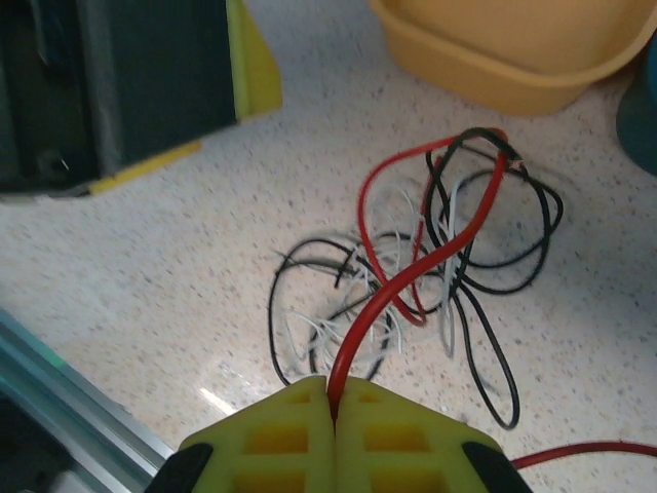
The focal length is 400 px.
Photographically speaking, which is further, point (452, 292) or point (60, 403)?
point (60, 403)

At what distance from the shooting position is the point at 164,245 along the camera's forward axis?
0.995 feet

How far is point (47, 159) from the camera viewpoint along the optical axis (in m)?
0.089

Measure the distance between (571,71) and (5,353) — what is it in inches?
18.26

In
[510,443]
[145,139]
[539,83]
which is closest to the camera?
[145,139]

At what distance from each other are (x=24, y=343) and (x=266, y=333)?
199 mm

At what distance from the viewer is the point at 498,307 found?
256 mm

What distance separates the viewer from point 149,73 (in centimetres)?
9.3

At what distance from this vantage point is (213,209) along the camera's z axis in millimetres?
301

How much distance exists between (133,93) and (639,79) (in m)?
0.250

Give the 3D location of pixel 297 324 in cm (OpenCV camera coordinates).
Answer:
(-2.3, 5.0, 27.6)

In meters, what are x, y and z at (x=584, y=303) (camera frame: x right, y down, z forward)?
(0.158, 0.033, 0.247)

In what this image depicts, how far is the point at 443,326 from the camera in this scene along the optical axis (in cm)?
25.9

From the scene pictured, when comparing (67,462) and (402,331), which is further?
(67,462)

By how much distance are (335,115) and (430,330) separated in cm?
16.7

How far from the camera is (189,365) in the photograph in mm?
285

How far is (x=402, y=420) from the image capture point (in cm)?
7.1

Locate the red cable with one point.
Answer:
(412, 272)
